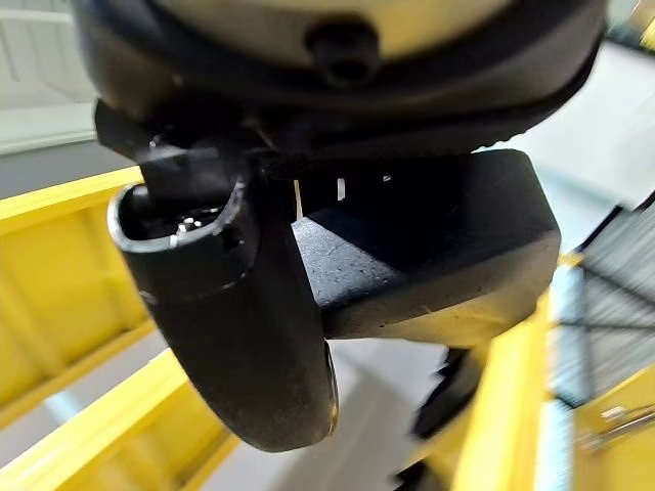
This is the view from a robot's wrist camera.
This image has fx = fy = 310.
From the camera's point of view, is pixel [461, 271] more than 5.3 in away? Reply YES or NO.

NO

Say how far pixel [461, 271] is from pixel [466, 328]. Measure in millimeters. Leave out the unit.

36

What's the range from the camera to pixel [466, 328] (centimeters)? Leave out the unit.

10.3

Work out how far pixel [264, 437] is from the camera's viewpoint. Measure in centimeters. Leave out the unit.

8.7

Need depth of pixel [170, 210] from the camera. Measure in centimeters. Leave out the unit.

6.0

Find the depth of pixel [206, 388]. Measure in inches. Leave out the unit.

2.8

